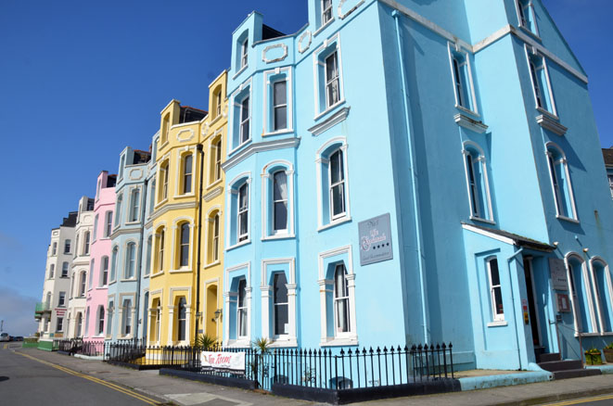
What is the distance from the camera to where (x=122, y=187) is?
100 feet

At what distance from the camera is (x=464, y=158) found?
51.9 feet

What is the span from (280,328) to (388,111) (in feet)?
26.1

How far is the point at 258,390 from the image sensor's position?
41.4ft

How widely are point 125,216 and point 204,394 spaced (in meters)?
19.8

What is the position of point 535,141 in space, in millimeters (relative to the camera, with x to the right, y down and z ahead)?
(7738, -2083, 16109)

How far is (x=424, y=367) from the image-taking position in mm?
12336

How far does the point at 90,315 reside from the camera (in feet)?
105

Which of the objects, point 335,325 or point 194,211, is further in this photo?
point 194,211

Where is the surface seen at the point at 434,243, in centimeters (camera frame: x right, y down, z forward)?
(370, 117, 1380)

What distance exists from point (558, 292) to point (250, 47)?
47.1ft

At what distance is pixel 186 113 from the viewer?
27000 millimetres

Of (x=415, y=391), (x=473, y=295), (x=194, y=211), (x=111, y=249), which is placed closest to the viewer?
(x=415, y=391)

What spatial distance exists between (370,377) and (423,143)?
706 cm

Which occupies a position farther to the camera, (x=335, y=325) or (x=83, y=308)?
(x=83, y=308)

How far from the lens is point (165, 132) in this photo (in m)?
26.4

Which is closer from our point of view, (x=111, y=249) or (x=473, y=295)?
(x=473, y=295)

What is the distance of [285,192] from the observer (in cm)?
1745

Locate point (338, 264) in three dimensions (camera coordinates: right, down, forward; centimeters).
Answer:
(100, 195, 1508)

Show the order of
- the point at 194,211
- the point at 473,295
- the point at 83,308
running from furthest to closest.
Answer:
the point at 83,308
the point at 194,211
the point at 473,295

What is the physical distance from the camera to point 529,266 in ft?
48.4

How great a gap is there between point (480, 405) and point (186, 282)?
51.3ft

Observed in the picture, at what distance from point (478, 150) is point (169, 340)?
15225 mm
